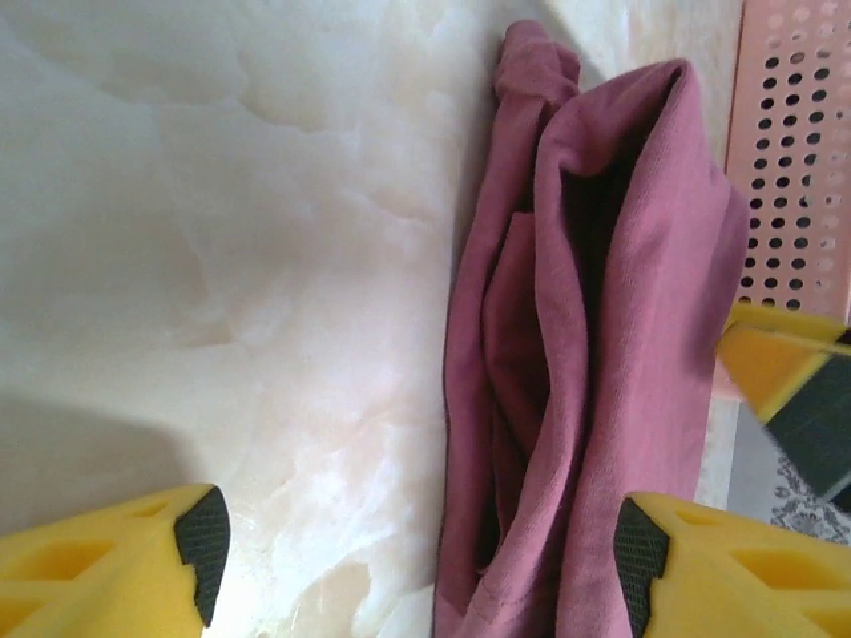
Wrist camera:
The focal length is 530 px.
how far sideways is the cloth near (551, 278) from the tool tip 0.033 m right
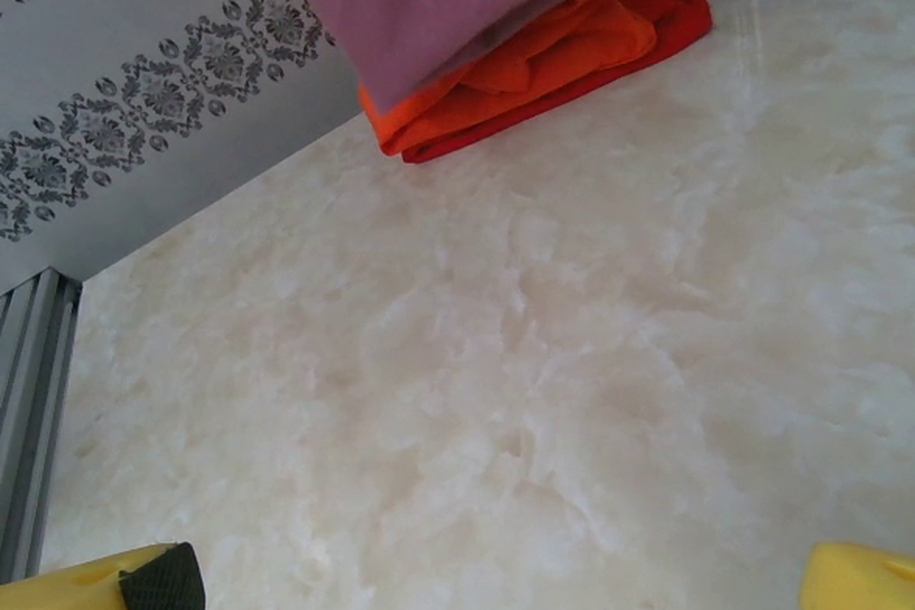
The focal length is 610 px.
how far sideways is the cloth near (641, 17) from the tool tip 0.092 m right
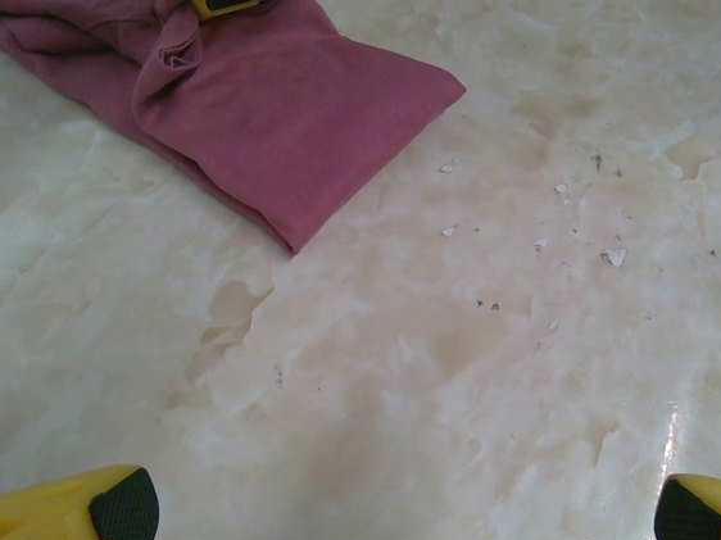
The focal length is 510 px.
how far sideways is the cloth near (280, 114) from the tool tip 0.074 m left
